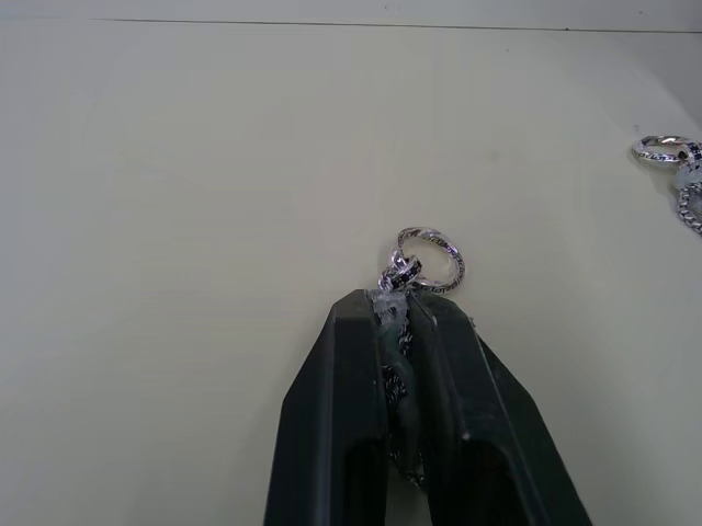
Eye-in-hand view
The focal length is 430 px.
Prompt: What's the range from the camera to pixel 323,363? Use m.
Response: Depth: 0.069 m.

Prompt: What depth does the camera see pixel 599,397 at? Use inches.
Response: 3.5 in.

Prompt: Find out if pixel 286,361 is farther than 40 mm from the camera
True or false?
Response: true

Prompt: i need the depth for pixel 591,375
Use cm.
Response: It's 9.1 cm away.

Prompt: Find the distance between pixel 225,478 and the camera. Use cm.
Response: Pixel 225,478 sits about 7.7 cm away.

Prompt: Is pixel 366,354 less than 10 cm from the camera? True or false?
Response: true

